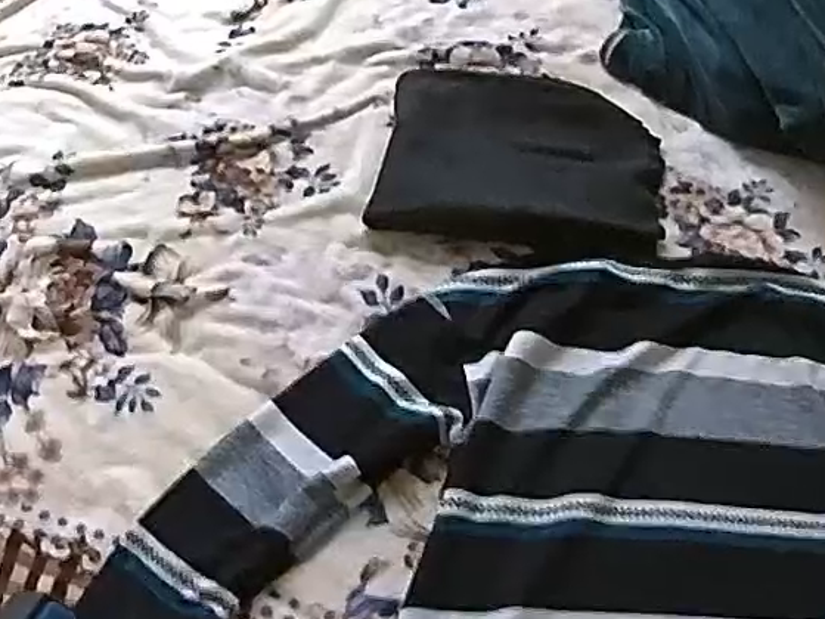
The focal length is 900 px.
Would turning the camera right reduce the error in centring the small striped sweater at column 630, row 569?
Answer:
Yes
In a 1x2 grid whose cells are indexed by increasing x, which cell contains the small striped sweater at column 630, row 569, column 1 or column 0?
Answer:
Column 1
